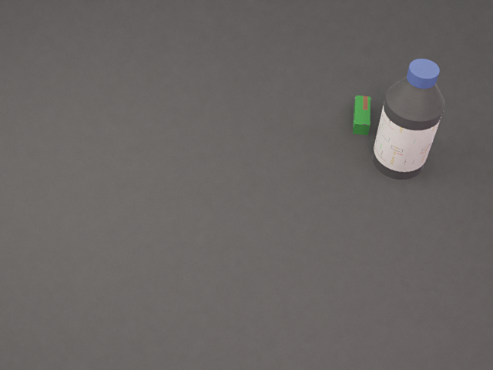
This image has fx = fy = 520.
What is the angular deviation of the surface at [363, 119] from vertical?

89 deg

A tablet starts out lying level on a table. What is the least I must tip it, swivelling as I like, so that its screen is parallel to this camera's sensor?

37 deg

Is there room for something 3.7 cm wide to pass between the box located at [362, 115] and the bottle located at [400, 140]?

no

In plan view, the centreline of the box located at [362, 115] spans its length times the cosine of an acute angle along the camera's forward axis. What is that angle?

12 deg

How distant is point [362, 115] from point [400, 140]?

9.8 cm

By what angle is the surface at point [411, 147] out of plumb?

0 deg

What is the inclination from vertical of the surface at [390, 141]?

0 deg

